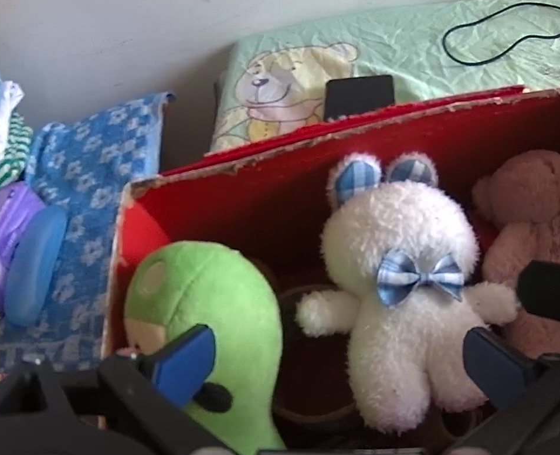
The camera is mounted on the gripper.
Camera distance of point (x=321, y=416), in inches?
8.0 inches
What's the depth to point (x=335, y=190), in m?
0.232 metres
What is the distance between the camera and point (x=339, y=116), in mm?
403 millimetres
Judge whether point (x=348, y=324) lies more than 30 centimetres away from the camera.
nope
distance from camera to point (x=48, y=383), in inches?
3.2 inches
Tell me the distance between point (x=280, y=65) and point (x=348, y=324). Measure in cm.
39.3 centimetres
